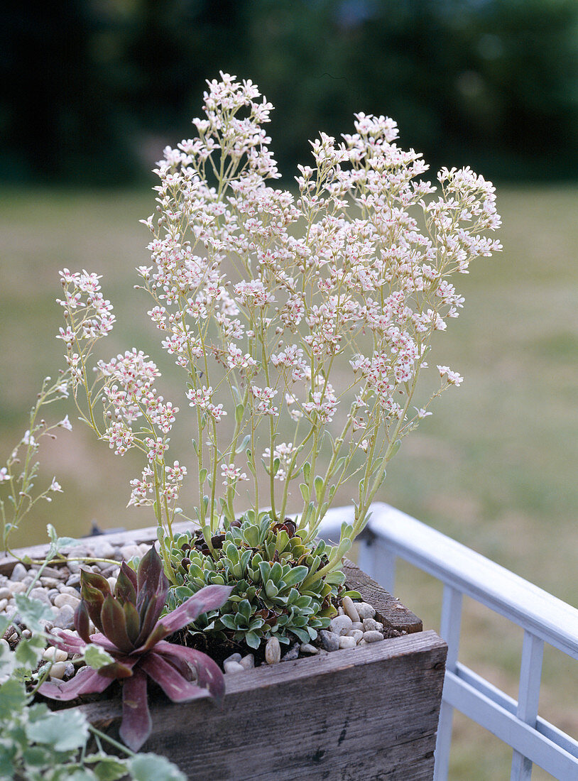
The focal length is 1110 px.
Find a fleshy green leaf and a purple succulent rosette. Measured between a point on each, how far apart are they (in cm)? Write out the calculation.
Fleshy green leaf: at (60, 730), depth ≈ 58.4 cm
Purple succulent rosette: at (139, 645), depth ≈ 69.3 cm
Offset in the image plane ≈ 3.4 cm
Depth offset = 69.3 - 58.4 = 10.9 cm
Total distance = √(offset in the image plane² + depth offset²) = √(3.4² + 10.9²) = 11.4 cm
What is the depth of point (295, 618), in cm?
75.1
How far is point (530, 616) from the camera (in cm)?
77.4
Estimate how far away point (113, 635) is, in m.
0.684
